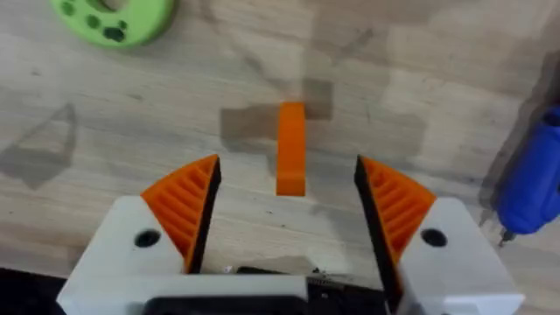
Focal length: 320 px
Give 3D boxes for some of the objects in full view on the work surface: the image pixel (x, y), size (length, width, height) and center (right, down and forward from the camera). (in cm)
1. orange block: [290, 178]; [3.9, 2.0, 9.4]; [0.8, -1.3, 24.5] cm

